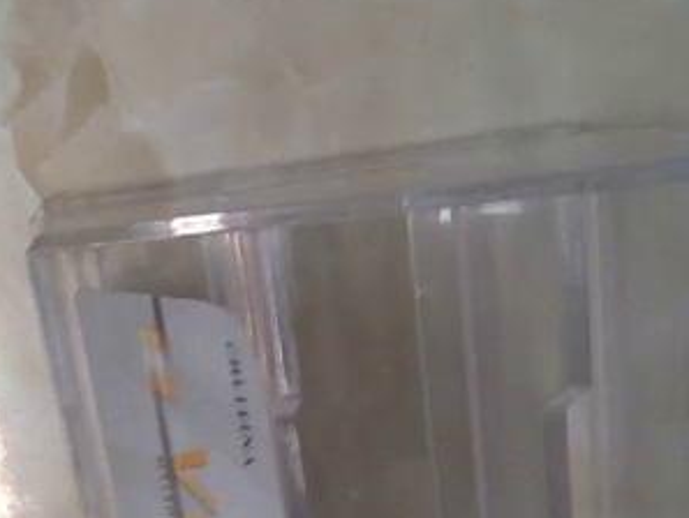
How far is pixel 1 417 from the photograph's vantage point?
0.555 feet

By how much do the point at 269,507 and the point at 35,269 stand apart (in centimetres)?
7.0

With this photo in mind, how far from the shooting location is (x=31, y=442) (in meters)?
0.170

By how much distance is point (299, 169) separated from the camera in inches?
6.23

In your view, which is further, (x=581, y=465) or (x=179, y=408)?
(x=581, y=465)

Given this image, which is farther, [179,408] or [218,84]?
[218,84]

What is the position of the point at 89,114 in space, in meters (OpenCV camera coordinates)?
(-0.045, -0.025, 0.159)

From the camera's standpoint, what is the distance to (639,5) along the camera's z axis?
0.497 ft

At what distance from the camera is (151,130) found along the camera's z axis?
159 mm

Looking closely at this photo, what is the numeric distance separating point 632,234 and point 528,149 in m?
0.022

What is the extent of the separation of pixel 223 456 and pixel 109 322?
3.9cm

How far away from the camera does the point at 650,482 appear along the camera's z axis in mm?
163

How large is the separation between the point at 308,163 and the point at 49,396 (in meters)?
0.066

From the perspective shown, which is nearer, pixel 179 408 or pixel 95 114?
pixel 179 408

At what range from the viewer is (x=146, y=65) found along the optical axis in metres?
0.157

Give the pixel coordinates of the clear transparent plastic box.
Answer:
(581, 493)

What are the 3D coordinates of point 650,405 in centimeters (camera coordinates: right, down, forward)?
(5.1, 2.5, 16.1)

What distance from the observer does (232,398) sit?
0.407 feet
